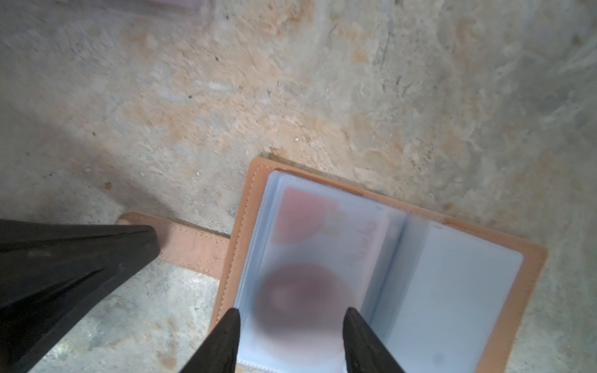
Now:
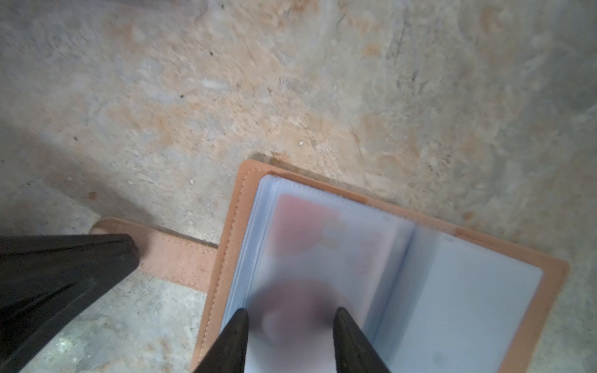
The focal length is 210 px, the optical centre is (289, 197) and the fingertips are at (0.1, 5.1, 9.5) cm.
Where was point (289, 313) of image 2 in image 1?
[294, 295]
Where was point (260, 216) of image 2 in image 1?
[268, 208]
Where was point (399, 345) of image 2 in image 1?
[393, 326]
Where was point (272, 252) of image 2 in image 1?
[278, 240]
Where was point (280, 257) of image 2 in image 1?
[284, 244]
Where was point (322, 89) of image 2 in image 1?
[316, 91]
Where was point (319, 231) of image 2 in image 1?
[320, 220]
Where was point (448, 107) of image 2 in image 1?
[428, 108]
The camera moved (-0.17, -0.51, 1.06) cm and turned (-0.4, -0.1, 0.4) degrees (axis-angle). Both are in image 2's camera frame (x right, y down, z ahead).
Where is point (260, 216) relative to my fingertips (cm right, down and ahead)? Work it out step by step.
Match in image 1: (268, 208)
Lens distortion: small
With the camera's turn undone = (268, 208) rotated by (0.4, 0.1, -0.4) degrees = (268, 207)
Shift in y = 207 - 216 = -9 px, too small to triangulate
Depth ≈ 9.4 cm
Right of the camera = (x - centre x) · depth / focal length = (260 - 289) · 9.4 / 210 = -1.3 cm
Down from the camera = (y - centre y) · depth / focal length = (216 - 197) · 9.4 / 210 = 0.9 cm
From the fingertips = (right, down, depth) - fingertips = (-1.3, 0.9, 9.4) - (0.1, 5.1, 9.5) = (-1.4, -4.2, -0.1) cm
Between the fingers? no
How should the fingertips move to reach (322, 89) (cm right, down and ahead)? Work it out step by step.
Match in image 1: (316, 91)
Lens distortion: small
With the camera's turn undone = (316, 91) rotated by (0.4, 0.1, -0.4) degrees = (316, 89)
Shift in x = 316 - 322 = -6 px, too small to triangulate
Depth ≈ 9.4 cm
Right of the camera ≈ 1.5 cm
Down from the camera ≈ -4.6 cm
From the fingertips = (right, down, depth) - fingertips = (1.5, -4.6, 9.4) - (0.1, 5.1, 9.5) = (1.4, -9.7, -0.1) cm
Between the fingers? no
